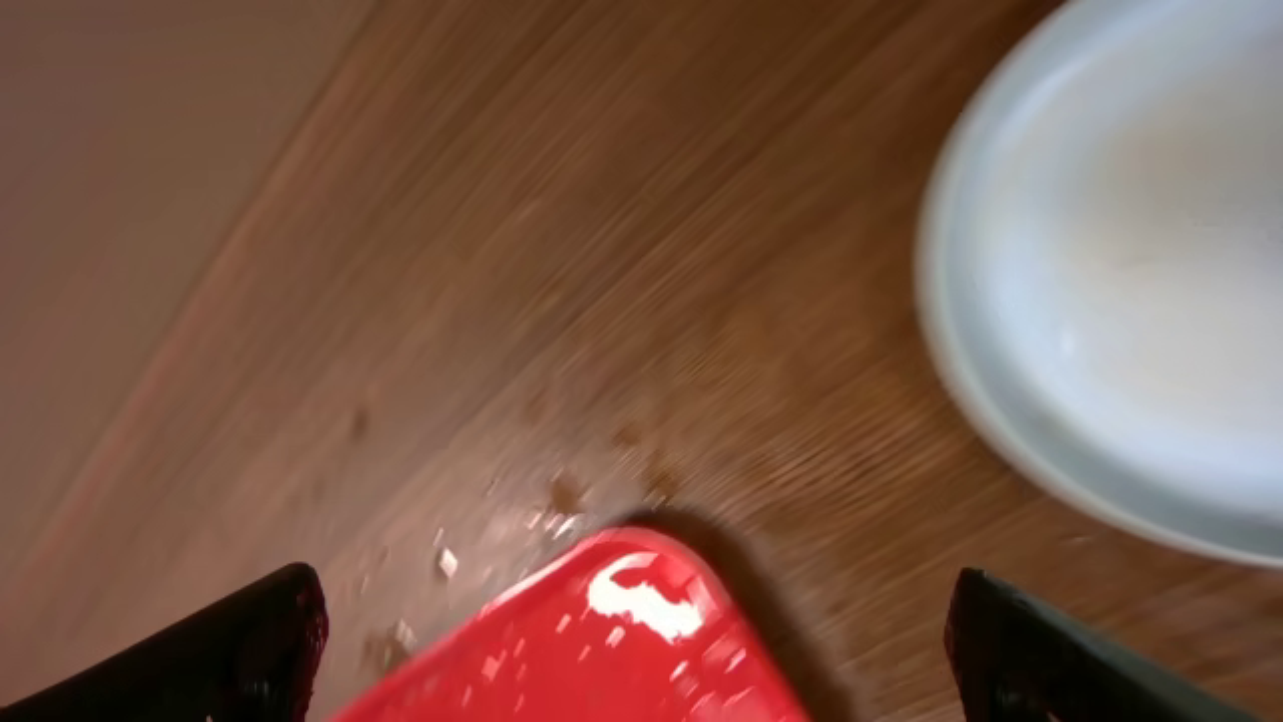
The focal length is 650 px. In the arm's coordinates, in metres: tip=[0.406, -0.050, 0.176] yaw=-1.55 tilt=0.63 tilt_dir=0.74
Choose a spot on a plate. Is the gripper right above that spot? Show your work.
Plate: at (1103, 239)
Where the gripper would land: (836, 457)
Gap right in the image ≈ 0.090 m
Gap up in the image ≈ 0.081 m
Image right, in the arm's axes = (cos(yaw), sin(yaw)) = (cos(-1.55), sin(-1.55)) = (0.021, -1.000)
Image up, in the arm's axes = (-sin(yaw), cos(yaw)) = (1.000, 0.021)
Move = gap right · image right + gap up · image up = 0.090 · (0.021, -1.000) + 0.081 · (1.000, 0.021) = (0.083, -0.088) m
New position = tip + move = (0.406, -0.050) + (0.083, -0.088) = (0.489, -0.138) m
Length of the move = √(0.083² + (-0.088)²) = 0.121 m
Lined up (within 0.02 m)? 0.121 ≥ 0.02, so no
